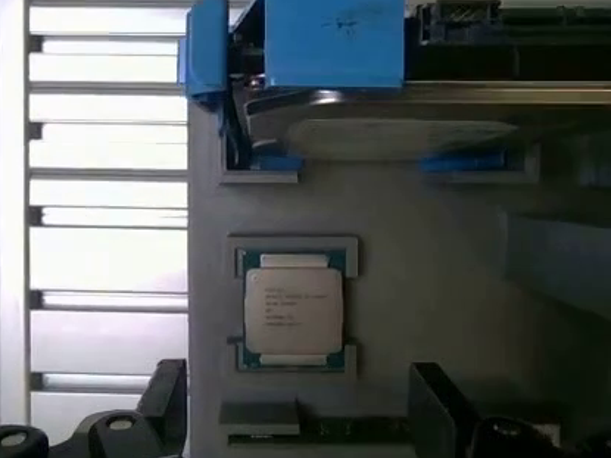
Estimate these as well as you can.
How much jaw opening does the cpu require?
(A) 1.6 centimetres
(B) 7.1 centimetres
(C) 4.3 centimetres
(D) 2.7 centimetres
C
